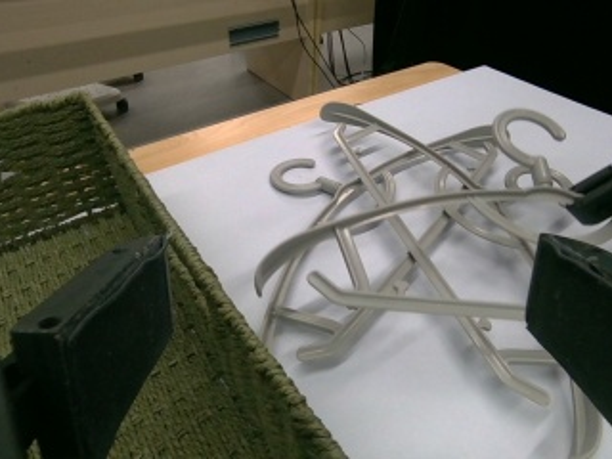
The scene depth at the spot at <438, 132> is 0.523 meters.
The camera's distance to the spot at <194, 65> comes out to 2.178 meters.
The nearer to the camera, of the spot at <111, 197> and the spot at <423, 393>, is the spot at <423, 393>.
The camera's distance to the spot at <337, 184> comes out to 0.417 meters.
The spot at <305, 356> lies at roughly 0.278 meters from the camera.
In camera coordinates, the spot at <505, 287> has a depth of 0.336 meters.
